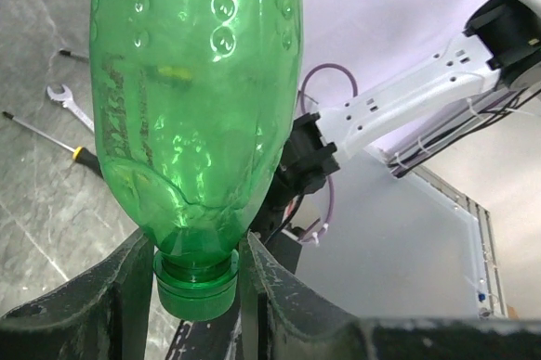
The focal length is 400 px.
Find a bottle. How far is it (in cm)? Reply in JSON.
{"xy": [193, 105], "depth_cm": 10.1}
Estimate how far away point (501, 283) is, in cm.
80.0
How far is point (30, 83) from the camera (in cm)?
52.7
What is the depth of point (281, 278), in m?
0.097
